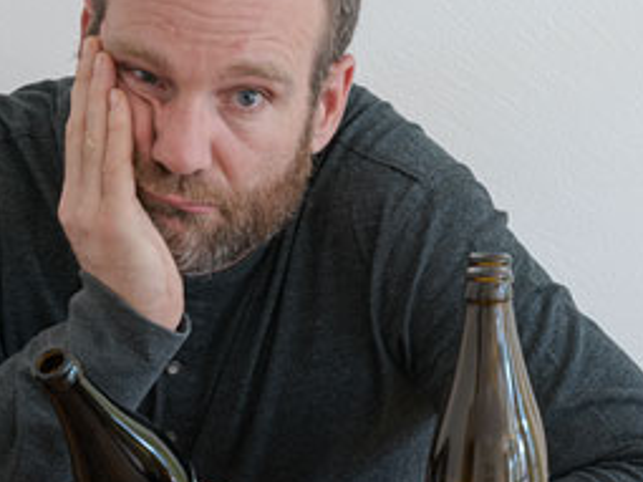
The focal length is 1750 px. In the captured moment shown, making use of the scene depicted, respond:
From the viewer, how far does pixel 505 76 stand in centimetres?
236

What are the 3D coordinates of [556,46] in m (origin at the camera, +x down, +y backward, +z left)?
(-0.26, -2.36, -0.31)

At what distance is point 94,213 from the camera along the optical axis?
137 centimetres

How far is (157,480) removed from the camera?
3.75ft

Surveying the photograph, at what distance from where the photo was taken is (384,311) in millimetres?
1610

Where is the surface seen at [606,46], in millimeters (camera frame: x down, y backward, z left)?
(-257, -2374, -378)

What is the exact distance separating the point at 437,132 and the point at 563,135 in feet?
0.56

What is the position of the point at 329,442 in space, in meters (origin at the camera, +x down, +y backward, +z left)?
(0.19, -1.67, -0.01)

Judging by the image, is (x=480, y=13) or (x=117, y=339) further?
(x=480, y=13)

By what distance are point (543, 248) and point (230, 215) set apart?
944 mm

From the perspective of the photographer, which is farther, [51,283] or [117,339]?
[51,283]

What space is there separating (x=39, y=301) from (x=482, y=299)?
70cm

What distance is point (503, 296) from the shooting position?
1.03m

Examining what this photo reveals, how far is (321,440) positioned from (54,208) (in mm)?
336

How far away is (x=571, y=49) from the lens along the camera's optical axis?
7.77 ft

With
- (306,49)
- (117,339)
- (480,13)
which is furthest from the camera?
(480,13)

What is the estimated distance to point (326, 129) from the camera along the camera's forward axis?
164cm

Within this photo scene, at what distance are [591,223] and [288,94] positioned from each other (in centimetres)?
97

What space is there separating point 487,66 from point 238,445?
2.83ft

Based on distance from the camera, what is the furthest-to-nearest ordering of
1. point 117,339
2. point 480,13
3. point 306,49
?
point 480,13
point 306,49
point 117,339

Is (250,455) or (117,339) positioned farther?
(250,455)

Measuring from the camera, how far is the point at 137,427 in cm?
113

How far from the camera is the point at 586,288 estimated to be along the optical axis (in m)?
2.40
